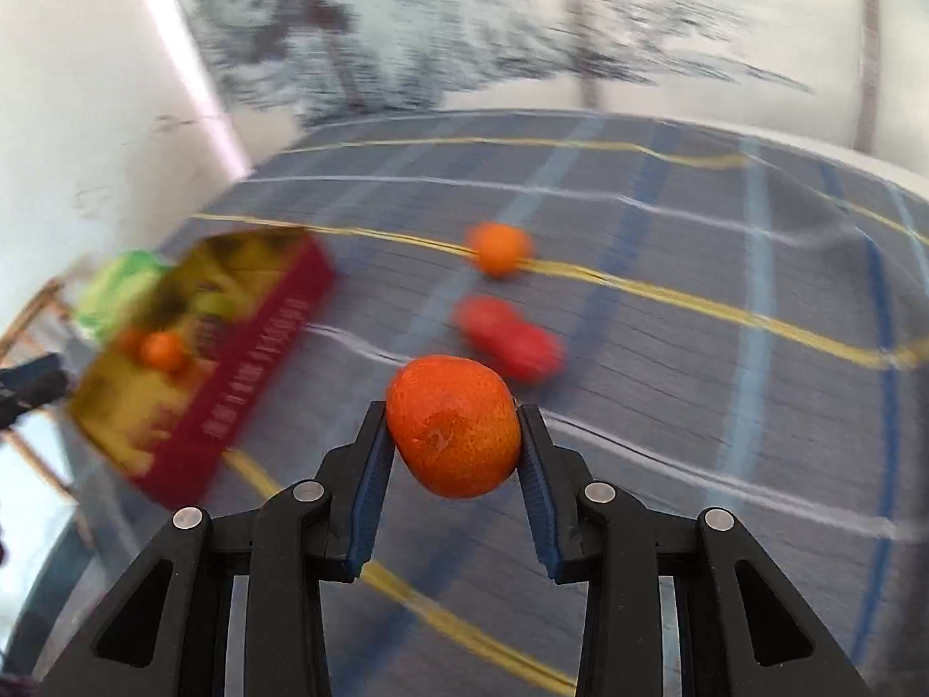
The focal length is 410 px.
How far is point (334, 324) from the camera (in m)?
0.29
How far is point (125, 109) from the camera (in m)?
0.77
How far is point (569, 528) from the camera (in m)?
0.07
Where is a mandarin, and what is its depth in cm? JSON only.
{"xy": [454, 425], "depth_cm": 9.5}
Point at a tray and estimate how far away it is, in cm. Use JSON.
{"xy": [237, 362], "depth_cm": 23.2}
